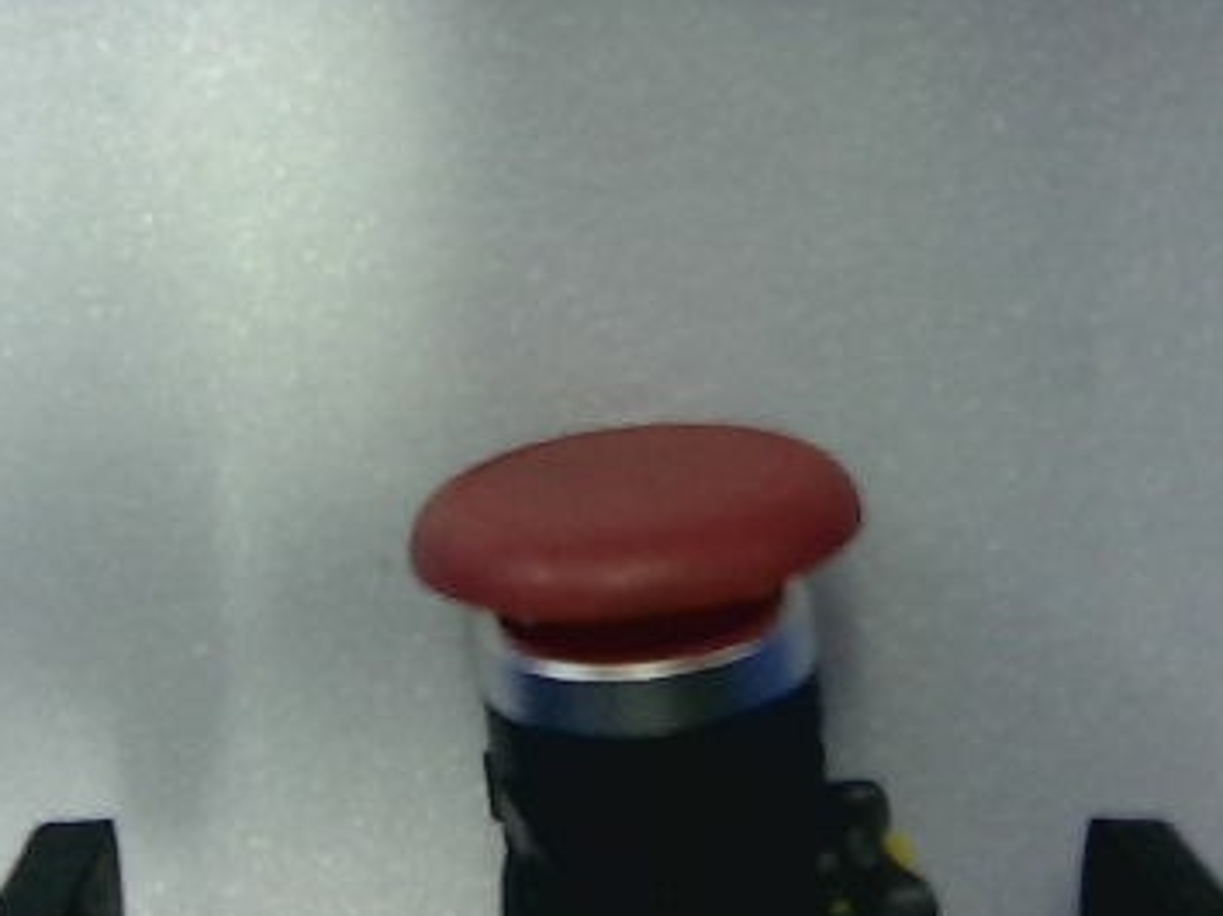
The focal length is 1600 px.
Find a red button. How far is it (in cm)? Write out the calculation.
Location: (609, 540)
Opposite edges: (412, 540), (844, 540)
Size in pixels = 844 - 412 = 432 px
Physical size ≈ 3.6 cm
Distance from the camera = focal length · physical size / size in pixels = 1600 · 3.6 / 432 = 13.3 cm
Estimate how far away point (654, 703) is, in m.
0.127
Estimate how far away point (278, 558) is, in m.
0.161
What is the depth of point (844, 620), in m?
0.159
